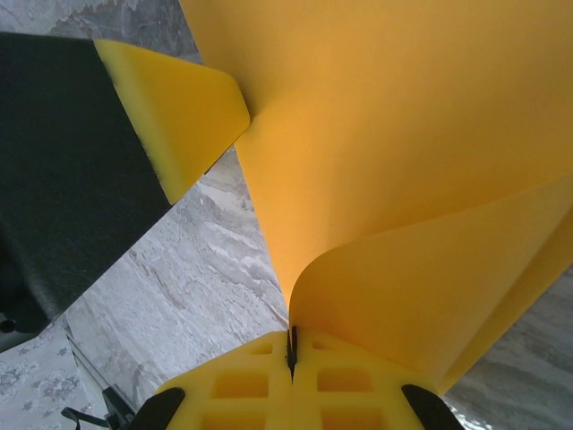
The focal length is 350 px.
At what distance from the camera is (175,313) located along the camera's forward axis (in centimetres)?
19.7

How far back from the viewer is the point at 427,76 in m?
0.07

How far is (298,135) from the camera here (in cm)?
9.3

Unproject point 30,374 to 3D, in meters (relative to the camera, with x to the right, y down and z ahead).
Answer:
(-0.402, 0.249, 0.542)

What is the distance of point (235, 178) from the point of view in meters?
0.12

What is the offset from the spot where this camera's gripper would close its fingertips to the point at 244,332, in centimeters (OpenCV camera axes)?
(-1.9, 1.4, 5.3)

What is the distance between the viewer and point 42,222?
0.07m

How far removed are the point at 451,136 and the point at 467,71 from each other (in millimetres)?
12

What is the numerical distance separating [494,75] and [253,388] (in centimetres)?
7.5

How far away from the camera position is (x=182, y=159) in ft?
0.25

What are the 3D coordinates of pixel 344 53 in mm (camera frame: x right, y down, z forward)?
(13, -36, 78)

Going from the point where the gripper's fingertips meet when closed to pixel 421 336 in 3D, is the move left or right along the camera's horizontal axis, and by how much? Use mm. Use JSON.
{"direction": "right", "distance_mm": 29}

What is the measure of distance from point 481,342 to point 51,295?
88 mm

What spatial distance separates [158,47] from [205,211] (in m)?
0.07

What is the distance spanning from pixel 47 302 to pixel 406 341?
7.7 centimetres

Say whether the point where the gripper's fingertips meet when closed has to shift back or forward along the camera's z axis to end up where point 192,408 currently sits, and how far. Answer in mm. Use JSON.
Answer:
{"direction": "back", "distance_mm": 35}

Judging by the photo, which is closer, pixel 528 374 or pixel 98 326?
pixel 528 374

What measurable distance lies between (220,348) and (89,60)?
137mm

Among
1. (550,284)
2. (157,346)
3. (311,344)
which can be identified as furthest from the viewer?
(157,346)

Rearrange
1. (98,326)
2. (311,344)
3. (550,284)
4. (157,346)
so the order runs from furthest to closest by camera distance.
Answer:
(98,326) → (157,346) → (311,344) → (550,284)

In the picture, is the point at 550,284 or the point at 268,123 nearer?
the point at 550,284

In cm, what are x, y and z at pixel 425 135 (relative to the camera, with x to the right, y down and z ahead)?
(2.8, -1.6, 7.0)

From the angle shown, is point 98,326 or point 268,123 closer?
point 268,123

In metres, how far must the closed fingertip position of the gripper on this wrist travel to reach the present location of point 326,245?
0.03

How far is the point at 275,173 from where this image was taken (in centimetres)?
10.3

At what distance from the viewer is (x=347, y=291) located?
0.278ft

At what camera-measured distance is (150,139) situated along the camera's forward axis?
0.07 meters
